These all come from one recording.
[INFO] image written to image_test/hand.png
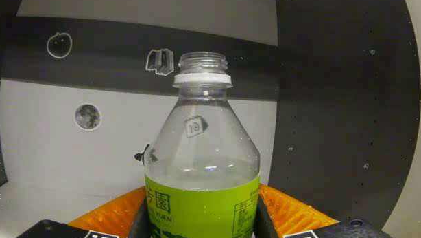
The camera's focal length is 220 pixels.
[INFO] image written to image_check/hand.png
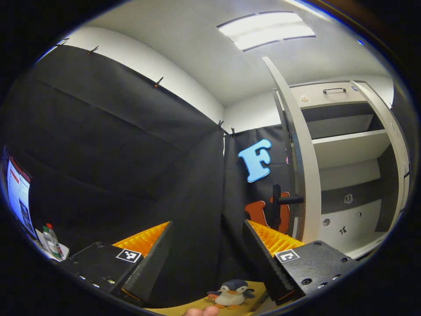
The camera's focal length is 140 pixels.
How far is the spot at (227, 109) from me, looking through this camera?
I'd say 2107 mm.
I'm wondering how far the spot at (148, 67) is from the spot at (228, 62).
Just about 979 mm.
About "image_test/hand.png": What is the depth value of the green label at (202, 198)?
Maybe 93 mm.
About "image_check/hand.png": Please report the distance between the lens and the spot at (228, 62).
Depth: 1394 mm.
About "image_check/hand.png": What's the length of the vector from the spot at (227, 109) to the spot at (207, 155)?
It's about 1475 mm.
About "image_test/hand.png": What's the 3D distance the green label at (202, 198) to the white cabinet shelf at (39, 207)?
Just about 351 mm.
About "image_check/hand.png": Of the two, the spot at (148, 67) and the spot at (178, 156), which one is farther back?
The spot at (148, 67) is deeper.
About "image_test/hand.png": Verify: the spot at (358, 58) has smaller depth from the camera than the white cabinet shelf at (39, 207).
Yes.
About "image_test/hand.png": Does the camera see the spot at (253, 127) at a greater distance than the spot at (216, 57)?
Yes.
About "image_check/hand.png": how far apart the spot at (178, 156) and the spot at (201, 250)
I'd say 636 mm.
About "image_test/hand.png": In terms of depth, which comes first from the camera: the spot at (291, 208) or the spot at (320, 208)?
Looks like the spot at (291, 208).
